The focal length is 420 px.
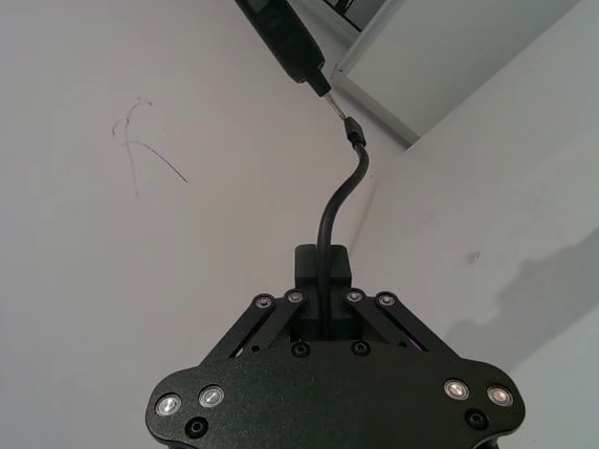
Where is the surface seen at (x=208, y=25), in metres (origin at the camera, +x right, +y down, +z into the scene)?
(-0.165, -0.363, 0.760)

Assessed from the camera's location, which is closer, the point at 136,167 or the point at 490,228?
the point at 490,228

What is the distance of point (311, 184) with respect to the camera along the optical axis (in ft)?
2.536

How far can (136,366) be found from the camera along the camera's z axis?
0.485 metres

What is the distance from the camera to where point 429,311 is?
421 millimetres

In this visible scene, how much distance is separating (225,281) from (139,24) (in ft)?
1.407

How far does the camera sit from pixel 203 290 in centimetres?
57.0

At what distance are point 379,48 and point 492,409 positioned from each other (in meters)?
0.846

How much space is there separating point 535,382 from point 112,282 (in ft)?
1.455

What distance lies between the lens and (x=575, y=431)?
223 millimetres

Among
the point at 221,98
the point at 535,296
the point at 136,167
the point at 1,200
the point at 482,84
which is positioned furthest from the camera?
the point at 482,84

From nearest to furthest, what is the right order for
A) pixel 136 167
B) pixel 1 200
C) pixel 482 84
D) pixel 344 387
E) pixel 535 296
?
pixel 344 387
pixel 535 296
pixel 1 200
pixel 136 167
pixel 482 84

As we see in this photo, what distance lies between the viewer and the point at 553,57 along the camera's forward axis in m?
0.565

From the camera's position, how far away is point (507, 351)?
30.2 centimetres

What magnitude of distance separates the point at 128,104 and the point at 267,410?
0.587 m

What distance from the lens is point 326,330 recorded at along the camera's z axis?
14.8 centimetres

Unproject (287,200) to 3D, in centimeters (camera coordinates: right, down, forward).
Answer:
(-2.0, -4.1, 72.1)

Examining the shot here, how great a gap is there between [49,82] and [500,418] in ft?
2.016

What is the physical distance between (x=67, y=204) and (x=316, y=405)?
0.487 metres

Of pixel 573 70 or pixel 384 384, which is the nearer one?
pixel 384 384

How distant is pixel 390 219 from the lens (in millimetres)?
695

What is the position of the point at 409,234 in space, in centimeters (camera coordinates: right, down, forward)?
(15.8, 1.5, 58.7)

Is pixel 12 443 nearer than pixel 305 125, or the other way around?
pixel 12 443
